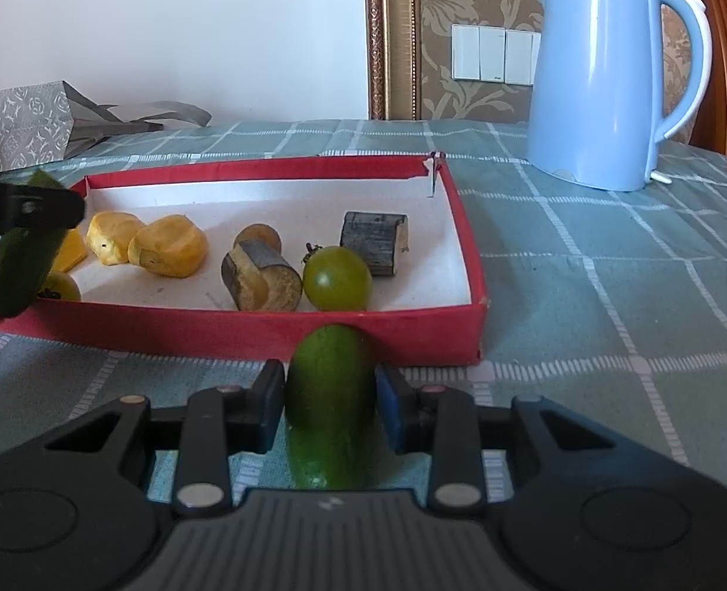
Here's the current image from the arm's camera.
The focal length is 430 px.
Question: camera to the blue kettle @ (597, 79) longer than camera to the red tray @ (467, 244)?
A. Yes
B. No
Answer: A

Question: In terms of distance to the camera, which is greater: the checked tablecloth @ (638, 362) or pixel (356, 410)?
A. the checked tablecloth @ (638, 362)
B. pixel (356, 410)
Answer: A

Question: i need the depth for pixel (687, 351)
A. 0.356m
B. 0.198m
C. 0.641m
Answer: B

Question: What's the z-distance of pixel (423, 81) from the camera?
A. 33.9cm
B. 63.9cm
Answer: B

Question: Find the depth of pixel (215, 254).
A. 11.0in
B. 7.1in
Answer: A

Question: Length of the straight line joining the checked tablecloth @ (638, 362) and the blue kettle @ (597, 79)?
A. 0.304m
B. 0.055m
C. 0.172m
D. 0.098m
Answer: A

